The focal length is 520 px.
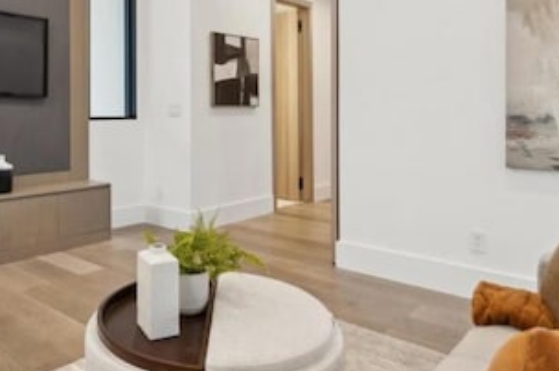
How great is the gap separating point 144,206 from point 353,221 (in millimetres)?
2305

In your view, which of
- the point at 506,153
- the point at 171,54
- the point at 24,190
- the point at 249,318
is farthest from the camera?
the point at 171,54

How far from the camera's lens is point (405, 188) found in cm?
362

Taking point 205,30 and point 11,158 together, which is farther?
point 205,30

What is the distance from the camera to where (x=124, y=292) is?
194 centimetres

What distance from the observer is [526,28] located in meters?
3.05

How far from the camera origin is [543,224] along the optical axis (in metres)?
3.20

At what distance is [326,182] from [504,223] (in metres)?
3.87

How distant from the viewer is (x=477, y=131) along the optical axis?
10.9 feet

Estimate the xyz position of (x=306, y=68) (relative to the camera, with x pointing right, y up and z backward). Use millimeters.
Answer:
(302, 1516, -6638)

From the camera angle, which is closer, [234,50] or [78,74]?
[78,74]

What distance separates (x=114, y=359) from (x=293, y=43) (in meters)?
5.64

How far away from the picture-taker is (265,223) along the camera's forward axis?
17.7ft

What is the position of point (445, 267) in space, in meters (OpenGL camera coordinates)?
(0.98, -0.48, -3.51)

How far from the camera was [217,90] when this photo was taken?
5.00m

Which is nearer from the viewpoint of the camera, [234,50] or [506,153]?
[506,153]

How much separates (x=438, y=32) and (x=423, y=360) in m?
1.94

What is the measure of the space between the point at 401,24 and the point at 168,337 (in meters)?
2.66

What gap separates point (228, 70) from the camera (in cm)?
512

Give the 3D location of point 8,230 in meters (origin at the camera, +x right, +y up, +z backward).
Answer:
(-1.99, -0.33, -3.54)

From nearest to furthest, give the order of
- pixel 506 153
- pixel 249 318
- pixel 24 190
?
pixel 249 318, pixel 506 153, pixel 24 190

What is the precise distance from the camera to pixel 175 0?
15.6 feet

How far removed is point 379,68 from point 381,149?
0.55m
